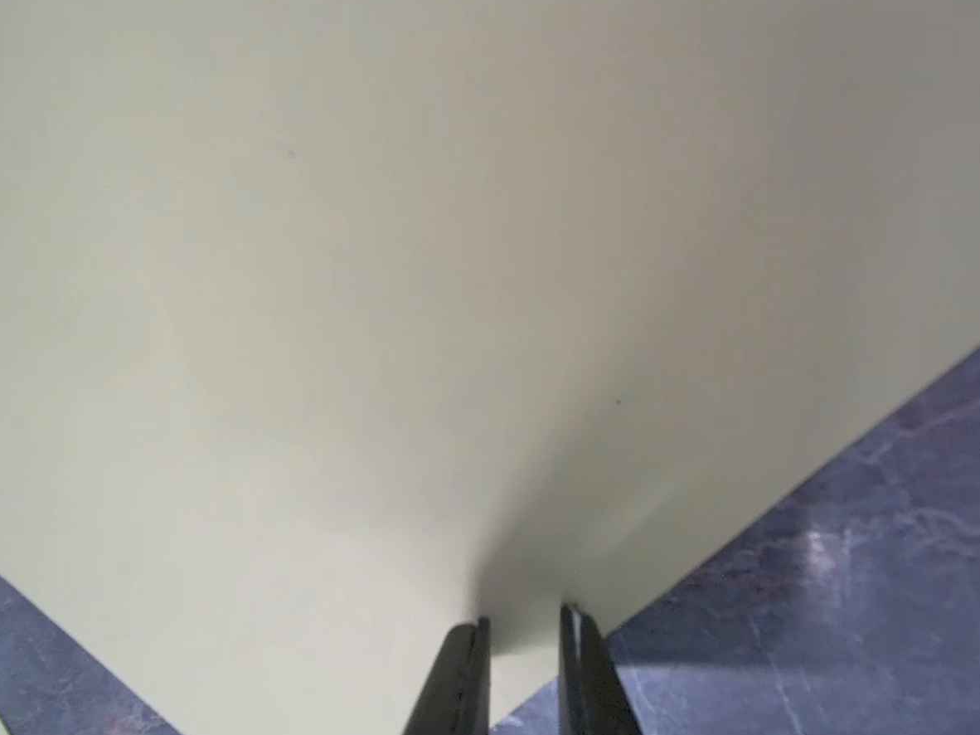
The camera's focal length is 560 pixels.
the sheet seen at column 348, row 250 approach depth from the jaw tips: 2.1cm
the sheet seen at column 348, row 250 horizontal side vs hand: left
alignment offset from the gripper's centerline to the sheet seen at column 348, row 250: 2.7cm left, 6.3cm up
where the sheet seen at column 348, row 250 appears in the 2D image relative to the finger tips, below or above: above
